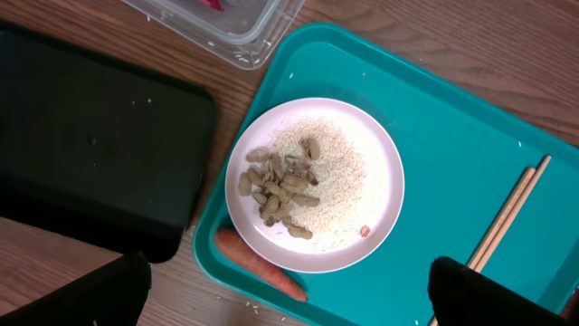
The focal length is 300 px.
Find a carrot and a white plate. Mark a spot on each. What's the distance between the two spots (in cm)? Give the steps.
Carrot: pixel (233, 248), depth ≈ 31.2 cm
White plate: pixel (286, 250), depth ≈ 33.1 cm
Gap in the image plane ≈ 5.6 cm
Depth gap = 33.1 - 31.2 = 1.9 cm
Total distance = √(gap in the image plane² + depth gap²) = √(5.6² + 1.9²) = 5.9 cm
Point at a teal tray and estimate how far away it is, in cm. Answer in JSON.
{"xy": [469, 148], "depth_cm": 31.9}
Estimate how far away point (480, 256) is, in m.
0.332
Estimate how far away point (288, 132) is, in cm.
30.9
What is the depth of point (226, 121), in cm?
31.9
